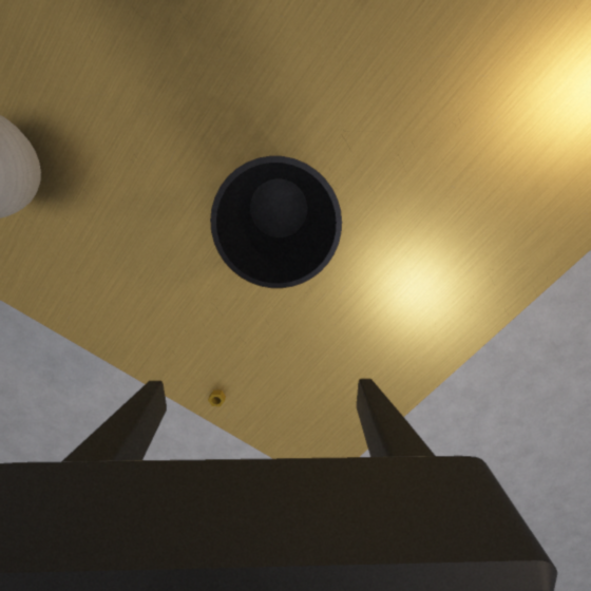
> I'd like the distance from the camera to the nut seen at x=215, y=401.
~30.4 centimeters
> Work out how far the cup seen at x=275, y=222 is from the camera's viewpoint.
~24.8 centimeters
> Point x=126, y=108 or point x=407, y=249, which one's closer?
point x=126, y=108
